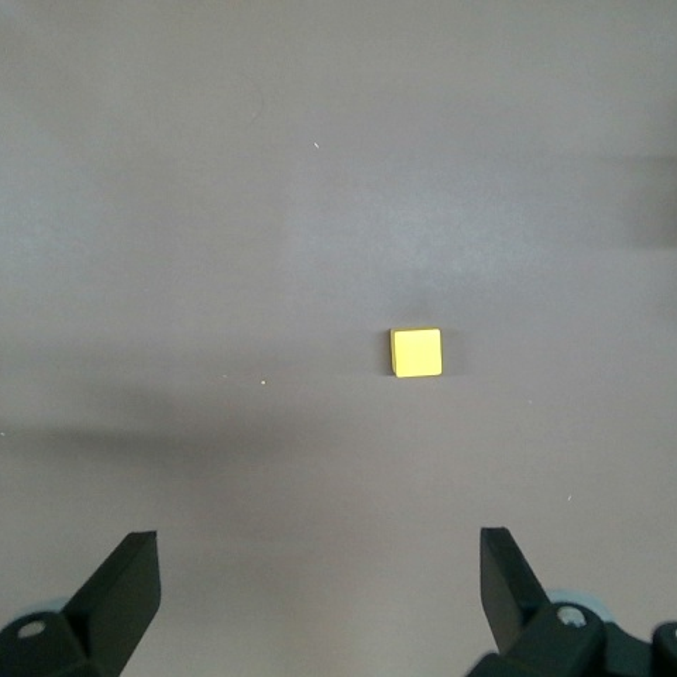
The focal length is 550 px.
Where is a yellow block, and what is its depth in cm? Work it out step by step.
Pixel: (413, 346)
Edge pixels: (392, 353), (440, 351)
Span in the image = sqrt((440 - 392)^2 + (353 - 351)^2) = 48 px
Real span ≈ 5.1 cm
Depth = focal length * real span / span in the image = 550 * 5.1 / 48 = 58.4 cm
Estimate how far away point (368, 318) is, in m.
0.630
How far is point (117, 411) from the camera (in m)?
0.636
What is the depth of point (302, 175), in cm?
61.3
